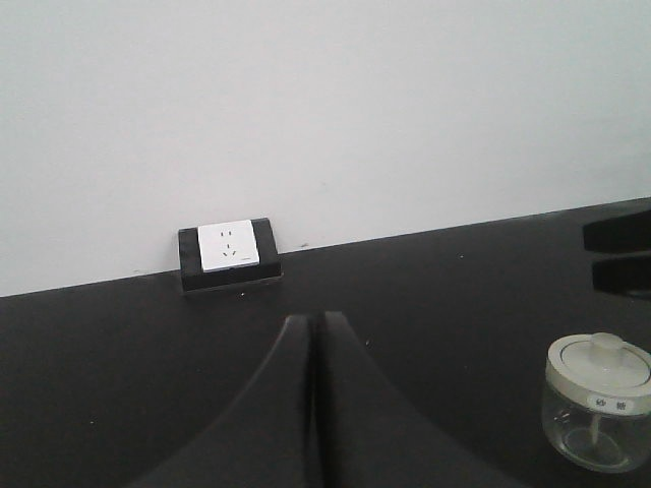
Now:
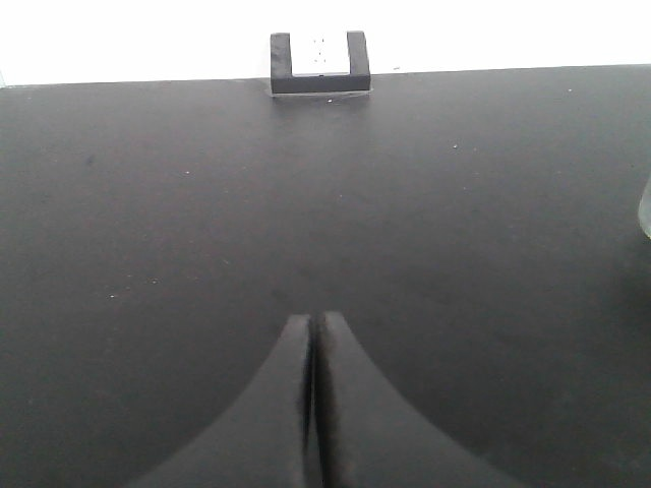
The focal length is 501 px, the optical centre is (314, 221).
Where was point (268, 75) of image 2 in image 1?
[179, 267]
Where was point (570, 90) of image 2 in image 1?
[462, 257]
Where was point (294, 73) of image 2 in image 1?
[204, 269]
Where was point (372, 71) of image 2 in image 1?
[281, 253]
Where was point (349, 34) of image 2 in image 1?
[254, 223]
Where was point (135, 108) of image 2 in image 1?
[35, 330]
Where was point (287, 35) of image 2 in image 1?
[194, 230]
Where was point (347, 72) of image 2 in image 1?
[257, 262]
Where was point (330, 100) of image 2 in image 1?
[242, 293]
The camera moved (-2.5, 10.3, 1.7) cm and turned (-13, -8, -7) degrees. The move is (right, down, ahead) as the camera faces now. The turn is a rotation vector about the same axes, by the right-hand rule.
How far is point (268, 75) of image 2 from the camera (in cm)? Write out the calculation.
Match in image 1: (179, 267)
Lens distortion: small
Corrected for the turn = (179, 267) rotated by (13, 8, 7) degrees = (254, 141)
Disparity in y = 141 − 75 = 66 px
Pixels from centre = 141 − 221 = -80 px
Depth = (focal length × move down − pixels from centre × move ahead) / disparity = (501 × 10.3 − (-80) × 1.7) / 66 = (5160.3 − (-136)) / 66 = 5296.3 / 66 = 80.2 cm
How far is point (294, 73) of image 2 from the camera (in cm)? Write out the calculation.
Match in image 1: (204, 269)
Lens distortion: small
Corrected for the turn = (204, 269) rotated by (13, 8, 7) degrees = (277, 146)
Disparity in y = 146 − 73 = 73 px
Pixels from centre = 146 − 221 = -75 px
Depth = (focal length × move down − pixels from centre × move ahead) / disparity = (501 × 10.3 − (-75) × 1.7) / 73 = (5160.3 − (-127.5)) / 73 = 5287.8 / 73 = 72.4 cm
